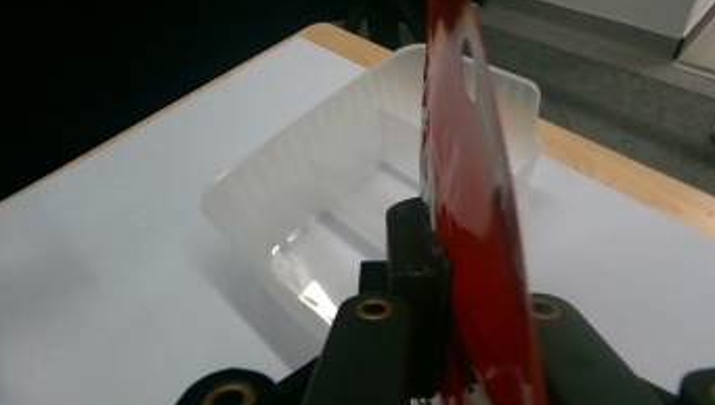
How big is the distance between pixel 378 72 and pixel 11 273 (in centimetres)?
36.8

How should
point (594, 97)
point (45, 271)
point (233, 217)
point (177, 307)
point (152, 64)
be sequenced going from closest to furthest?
point (233, 217) < point (177, 307) < point (45, 271) < point (152, 64) < point (594, 97)

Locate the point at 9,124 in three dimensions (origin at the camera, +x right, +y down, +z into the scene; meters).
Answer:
(-0.669, -0.149, 0.926)

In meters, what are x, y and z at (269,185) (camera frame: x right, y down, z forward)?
(-0.066, -0.013, 0.354)

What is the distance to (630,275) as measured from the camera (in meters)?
0.320

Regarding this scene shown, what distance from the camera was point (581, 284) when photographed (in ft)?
1.055

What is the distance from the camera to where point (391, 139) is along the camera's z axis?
16.54 inches

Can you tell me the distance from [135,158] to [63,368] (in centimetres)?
22.9

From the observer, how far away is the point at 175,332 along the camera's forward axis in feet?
1.167

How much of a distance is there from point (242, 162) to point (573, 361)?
0.966 feet

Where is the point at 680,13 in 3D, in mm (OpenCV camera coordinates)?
(1036, -607, 1391)

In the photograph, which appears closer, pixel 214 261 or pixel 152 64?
pixel 214 261

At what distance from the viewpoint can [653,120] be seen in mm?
1327

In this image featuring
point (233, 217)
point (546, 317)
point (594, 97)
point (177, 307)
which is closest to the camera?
point (546, 317)

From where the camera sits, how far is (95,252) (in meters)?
0.422

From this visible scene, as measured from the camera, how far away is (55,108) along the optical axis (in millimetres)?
964

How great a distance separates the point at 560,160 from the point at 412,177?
0.477 feet

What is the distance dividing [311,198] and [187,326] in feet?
0.455

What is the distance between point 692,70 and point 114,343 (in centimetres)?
177.7

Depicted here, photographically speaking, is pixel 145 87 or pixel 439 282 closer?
pixel 439 282

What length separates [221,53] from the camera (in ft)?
3.825

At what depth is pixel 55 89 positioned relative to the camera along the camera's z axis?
3.109 ft

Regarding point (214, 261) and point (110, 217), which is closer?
point (214, 261)
